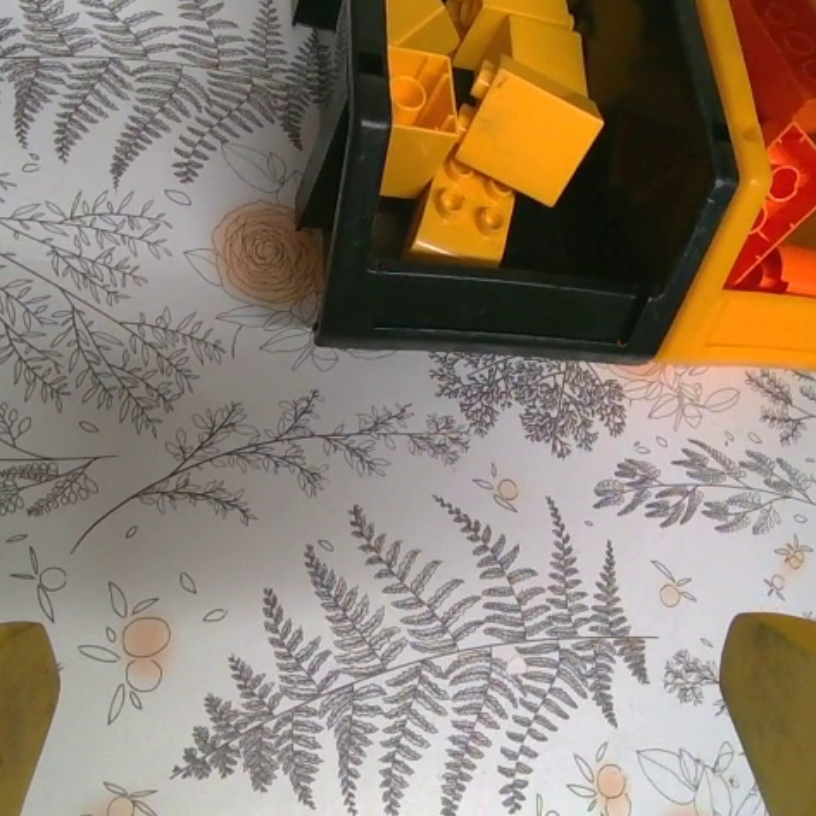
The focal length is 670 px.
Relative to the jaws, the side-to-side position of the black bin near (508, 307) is 1.5 inches right.
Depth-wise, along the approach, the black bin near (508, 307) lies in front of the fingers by 4.9 inches.
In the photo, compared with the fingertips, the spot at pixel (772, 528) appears higher.
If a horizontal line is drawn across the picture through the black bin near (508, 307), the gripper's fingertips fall below it.
